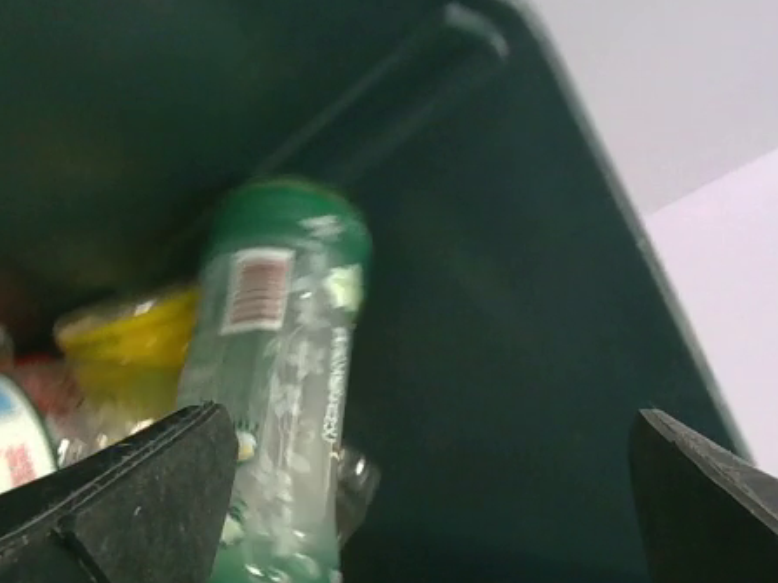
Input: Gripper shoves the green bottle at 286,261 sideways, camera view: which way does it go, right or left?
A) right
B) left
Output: B
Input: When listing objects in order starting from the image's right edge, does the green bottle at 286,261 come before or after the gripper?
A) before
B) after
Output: B
